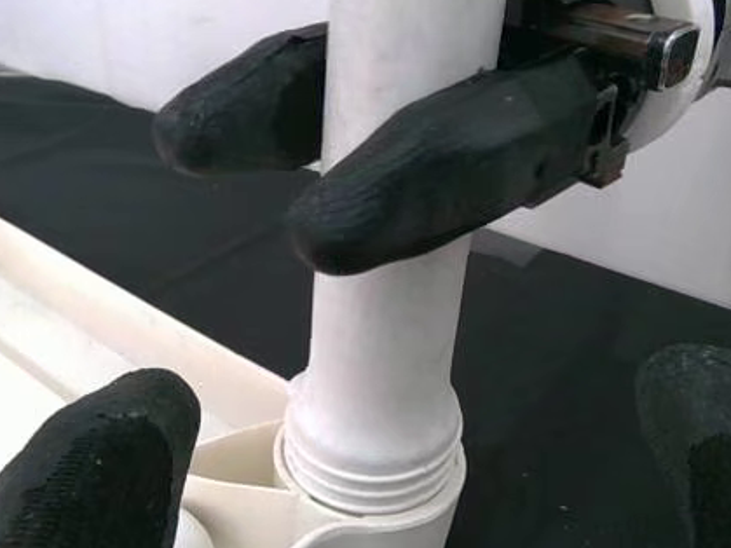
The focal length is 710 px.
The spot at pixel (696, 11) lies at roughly 17 cm from the camera.
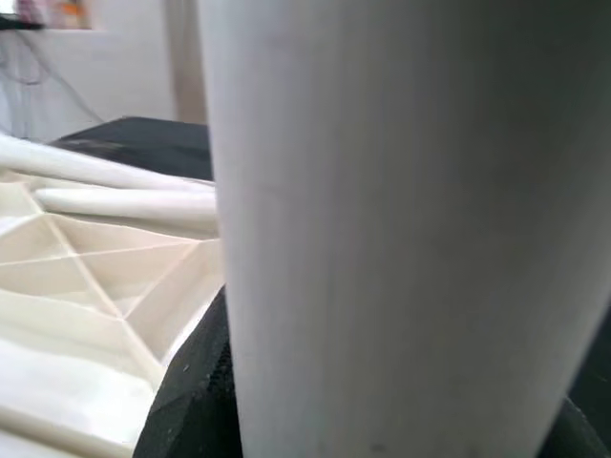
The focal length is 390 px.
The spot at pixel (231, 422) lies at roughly 6 cm from the camera.
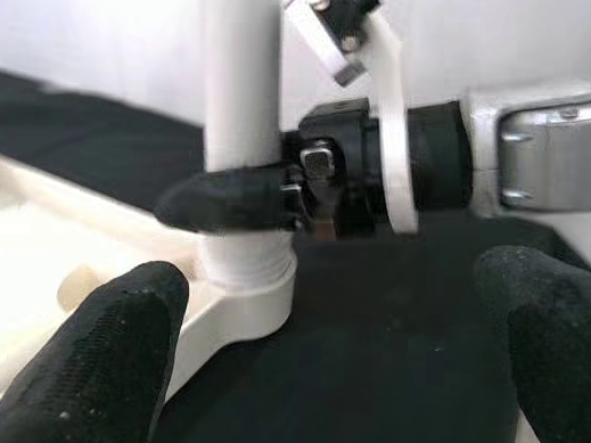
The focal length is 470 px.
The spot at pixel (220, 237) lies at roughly 23 cm from the camera.
